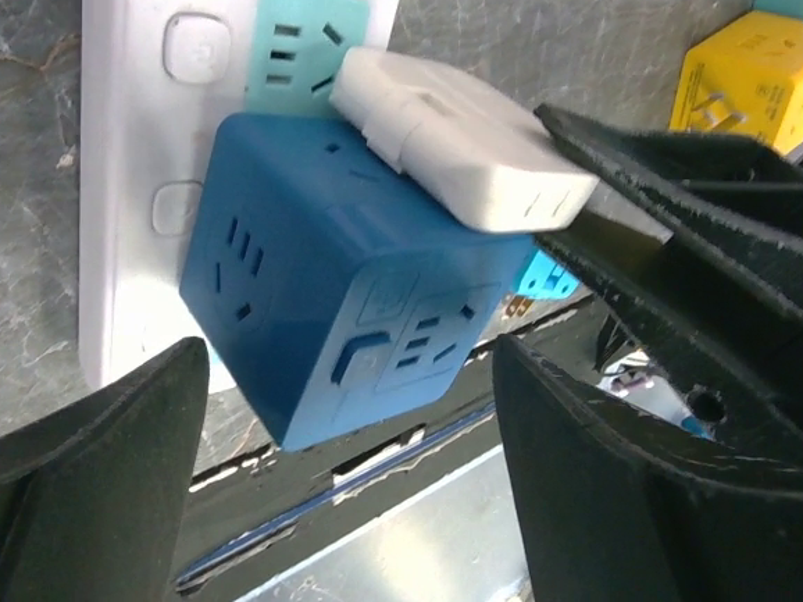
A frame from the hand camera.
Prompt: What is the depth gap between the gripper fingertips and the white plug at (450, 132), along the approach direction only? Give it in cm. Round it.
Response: 3 cm

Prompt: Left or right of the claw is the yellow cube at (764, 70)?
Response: Right

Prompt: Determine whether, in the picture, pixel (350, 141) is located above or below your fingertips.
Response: Above

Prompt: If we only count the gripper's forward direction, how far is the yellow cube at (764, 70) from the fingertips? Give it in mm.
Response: 189 mm

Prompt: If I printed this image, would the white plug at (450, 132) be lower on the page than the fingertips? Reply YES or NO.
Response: NO

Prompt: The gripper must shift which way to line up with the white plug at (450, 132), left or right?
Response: Right

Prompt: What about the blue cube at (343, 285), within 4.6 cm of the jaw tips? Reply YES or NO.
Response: YES

